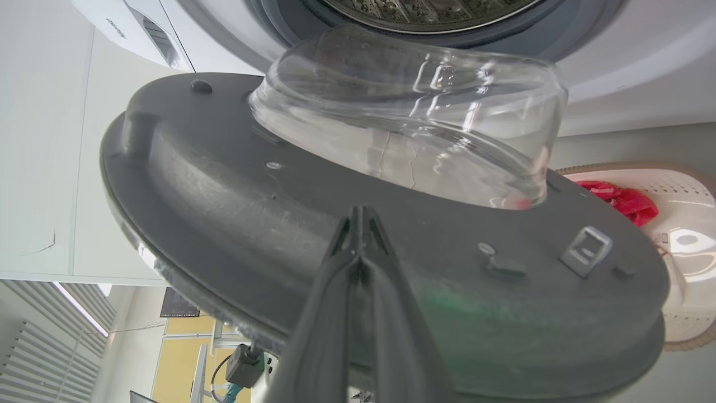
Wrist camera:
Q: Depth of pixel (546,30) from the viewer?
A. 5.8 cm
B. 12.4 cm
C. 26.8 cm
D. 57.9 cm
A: C
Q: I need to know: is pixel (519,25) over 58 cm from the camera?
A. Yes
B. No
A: B
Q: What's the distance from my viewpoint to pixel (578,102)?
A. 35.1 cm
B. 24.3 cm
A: A
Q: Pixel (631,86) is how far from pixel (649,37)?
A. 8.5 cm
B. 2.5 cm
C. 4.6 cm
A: A
